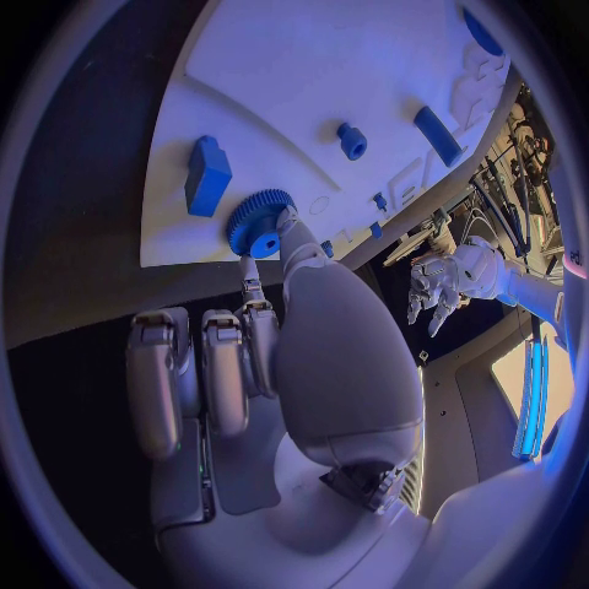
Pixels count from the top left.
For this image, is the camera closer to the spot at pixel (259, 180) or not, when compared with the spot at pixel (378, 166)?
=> Yes.
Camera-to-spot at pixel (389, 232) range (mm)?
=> 417 mm.
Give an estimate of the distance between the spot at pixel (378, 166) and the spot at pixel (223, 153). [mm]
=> 143 mm.
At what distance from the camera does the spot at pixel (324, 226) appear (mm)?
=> 202 mm.
